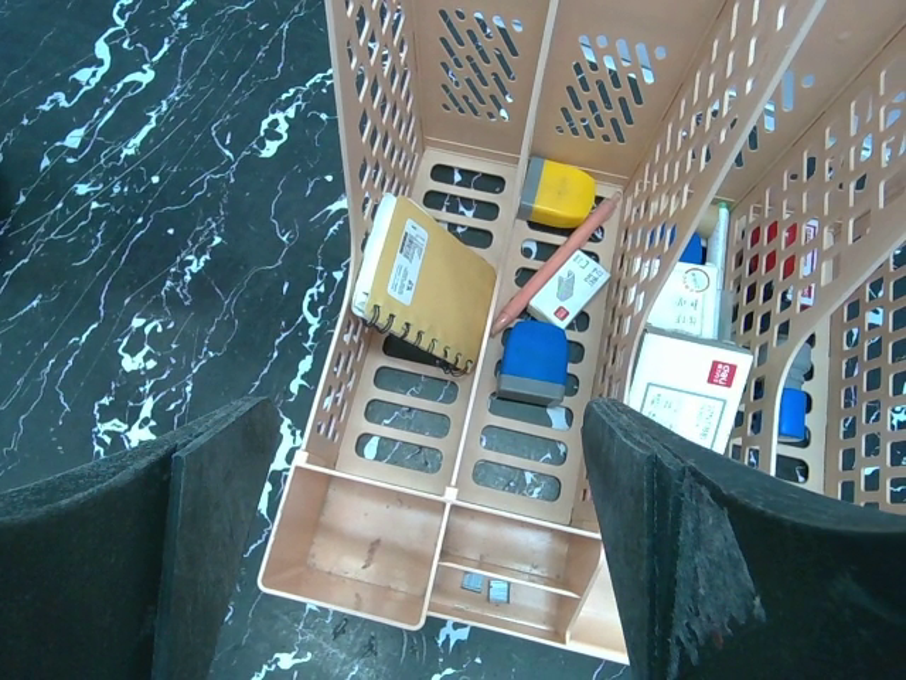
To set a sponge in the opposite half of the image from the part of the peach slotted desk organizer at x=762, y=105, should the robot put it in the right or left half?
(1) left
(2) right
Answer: (1) left
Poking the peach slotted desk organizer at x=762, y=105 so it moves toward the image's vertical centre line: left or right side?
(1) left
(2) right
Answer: (2) right
